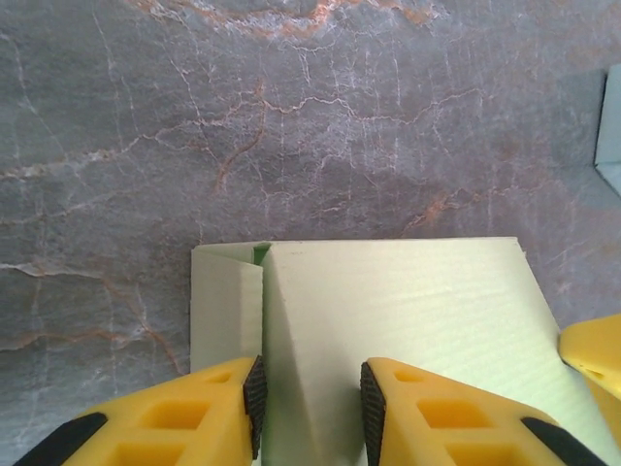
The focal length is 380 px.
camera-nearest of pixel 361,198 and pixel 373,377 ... pixel 373,377
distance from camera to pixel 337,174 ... 164 mm
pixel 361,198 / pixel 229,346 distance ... 98 mm
